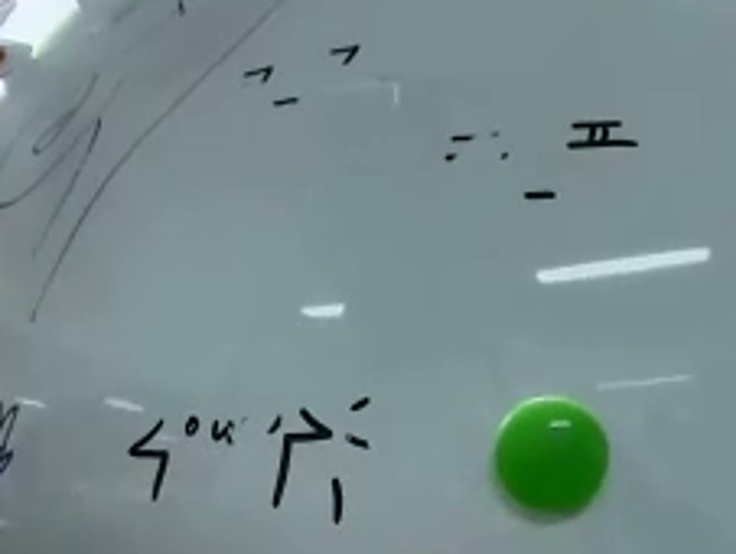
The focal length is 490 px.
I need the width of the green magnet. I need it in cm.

2.9 cm.

